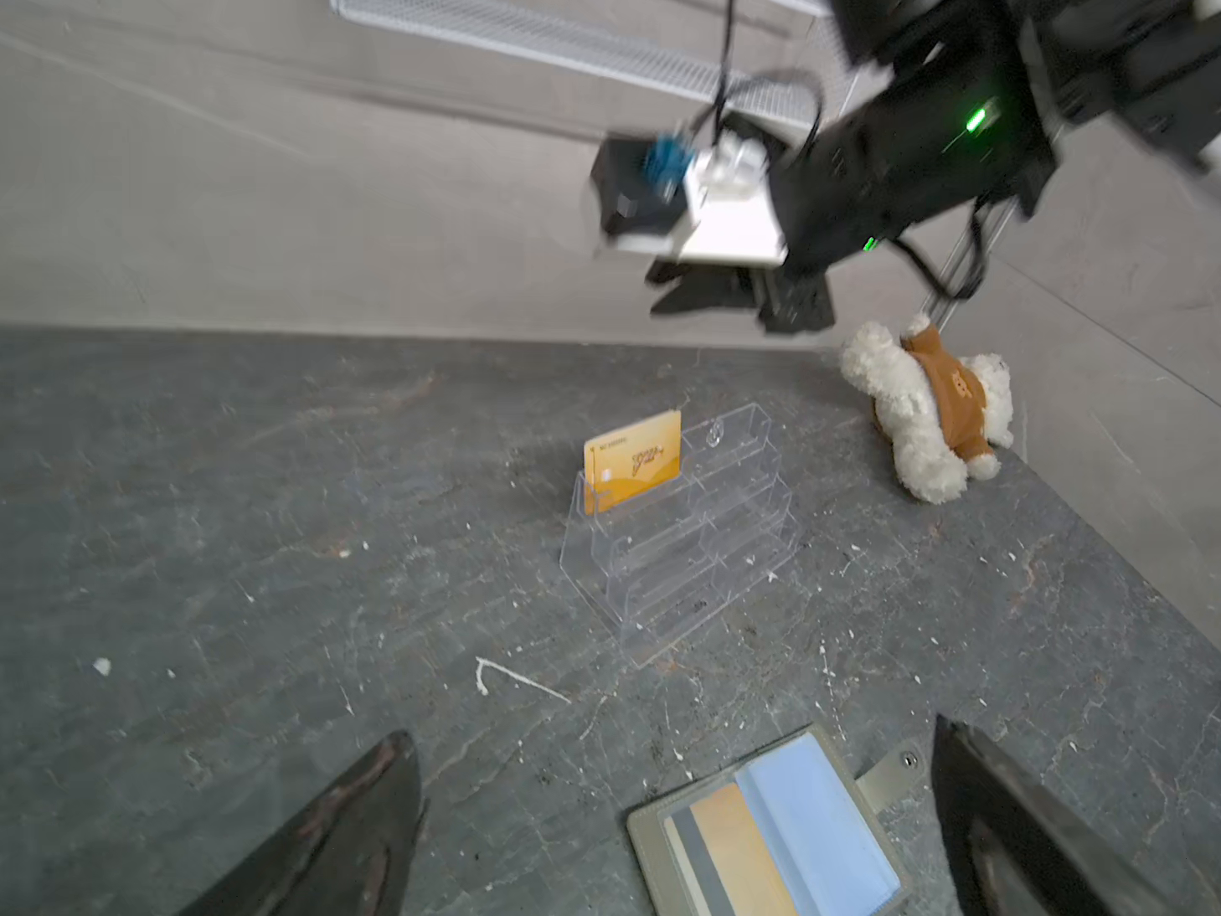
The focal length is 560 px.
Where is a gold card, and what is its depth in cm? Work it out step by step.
Location: (631, 458)
Endpoints: (620, 428), (643, 491)
Span in the image = √((643 − 620)² + (491 − 428)²) = 67 px
Physical span ≈ 5.0 cm
Depth = focal length × physical span / span in the image = 560 × 5.0 / 67 = 41.8 cm
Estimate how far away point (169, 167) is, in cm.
47.8
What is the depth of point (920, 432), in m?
0.64
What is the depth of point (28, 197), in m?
0.46
